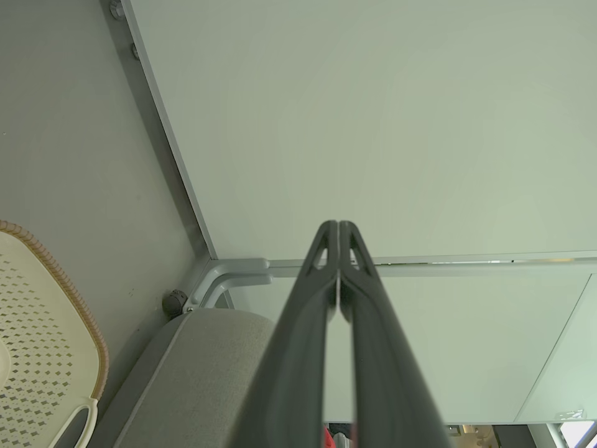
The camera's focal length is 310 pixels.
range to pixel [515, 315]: 93 cm
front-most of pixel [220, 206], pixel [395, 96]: pixel [395, 96]
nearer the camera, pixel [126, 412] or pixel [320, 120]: pixel [126, 412]
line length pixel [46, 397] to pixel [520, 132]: 96 cm
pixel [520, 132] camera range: 62 cm
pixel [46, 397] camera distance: 43 cm
